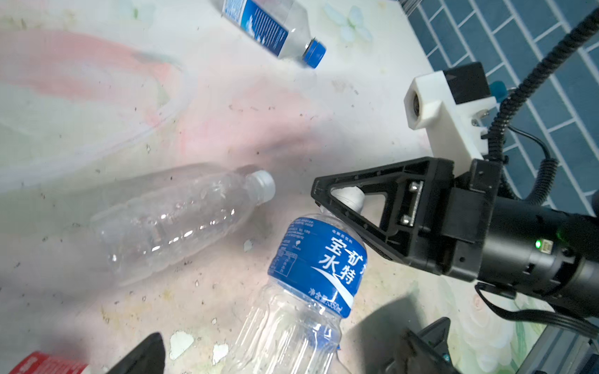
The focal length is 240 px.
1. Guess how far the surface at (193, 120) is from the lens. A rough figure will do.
Roughly 10 inches.
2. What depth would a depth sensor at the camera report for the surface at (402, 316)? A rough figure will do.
Roughly 12 inches.
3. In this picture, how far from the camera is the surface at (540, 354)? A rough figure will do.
Roughly 16 inches.
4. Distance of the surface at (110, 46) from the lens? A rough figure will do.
Roughly 10 inches.
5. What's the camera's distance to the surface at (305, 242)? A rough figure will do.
Roughly 6 inches.
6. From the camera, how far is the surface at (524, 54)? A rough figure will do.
Roughly 21 inches.
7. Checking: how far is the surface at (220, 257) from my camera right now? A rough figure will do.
Roughly 9 inches.
